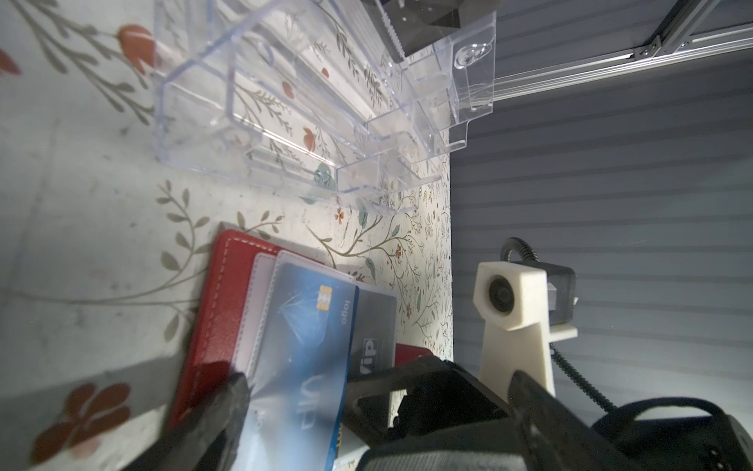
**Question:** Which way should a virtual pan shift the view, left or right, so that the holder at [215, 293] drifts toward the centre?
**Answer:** left

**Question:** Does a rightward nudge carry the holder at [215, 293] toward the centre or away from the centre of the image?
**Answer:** toward the centre

